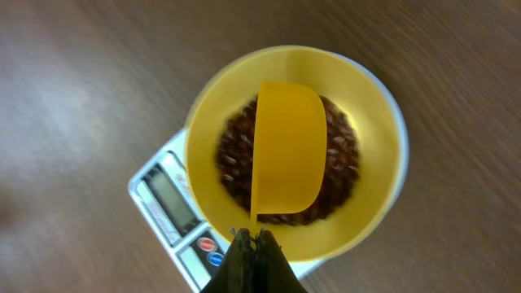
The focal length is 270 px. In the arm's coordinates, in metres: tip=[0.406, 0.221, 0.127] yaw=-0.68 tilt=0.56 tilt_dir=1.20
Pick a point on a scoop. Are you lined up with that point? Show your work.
Scoop: at (290, 142)
Spot straight below the gripper: (282, 211)
Gap right in the picture ≈ 0.012 m
Gap up in the picture ≈ 0.036 m
Picture right, in the arm's axes = (cos(yaw), sin(yaw)) = (cos(-0.68), sin(-0.68)) = (0.778, -0.629)
Picture up, in the arm's axes = (-sin(yaw), cos(yaw)) = (0.629, 0.778)
Move = gap right × picture right + gap up × picture up = 0.012 × (0.778, -0.629) + 0.036 × (0.629, 0.778) = (0.032, 0.020) m
New position = tip + move = (0.406, 0.221) + (0.032, 0.020) = (0.438, 0.241) m
Length of the move = √(0.032² + 0.020²) = 0.038 m
Lined up (within 0.02 m)? 0.038 ≥ 0.02, so no
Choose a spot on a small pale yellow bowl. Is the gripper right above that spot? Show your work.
Small pale yellow bowl: at (310, 66)
Spot straight below the gripper: (282, 211)
Gap right in the picture ≈ 0.020 m
Gap up in the picture ≈ 0.088 m
Picture right, in the arm's axes = (cos(yaw), sin(yaw)) = (cos(-0.68), sin(-0.68)) = (0.778, -0.629)
Picture up, in the arm's axes = (-sin(yaw), cos(yaw)) = (0.629, 0.778)
Move = gap right × picture right + gap up × picture up = 0.020 × (0.778, -0.629) + 0.088 × (0.629, 0.778) = (0.071, 0.056) m
New position = tip + move = (0.406, 0.221) + (0.071, 0.056) = (0.477, 0.277) m
Length of the move = √(0.071² + 0.056²) = 0.090 m
Lined up (within 0.02 m)? 0.090 ≥ 0.02, so no
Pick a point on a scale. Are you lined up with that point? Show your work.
Scale: at (196, 247)
Spot straight below the gripper: (282, 211)
Gap right in the picture ≈ -0.076 m
Gap up in the picture ≈ -0.037 m
Picture right, in the arm's axes = (cos(yaw), sin(yaw)) = (cos(-0.68), sin(-0.68)) = (0.778, -0.629)
Picture up, in the arm's axes = (-sin(yaw), cos(yaw)) = (0.629, 0.778)
Move = gap right × picture right + gap up × picture up = -0.076 × (0.778, -0.629) + (-0.037) × (0.629, 0.778) = (-0.082, 0.019) m
New position = tip + move = (0.406, 0.221) + (-0.082, 0.019) = (0.324, 0.240) m
Length of the move = √((-0.082)² + 0.019²) = 0.084 m
Lined up (within 0.02 m)? 0.084 ≥ 0.02, so no
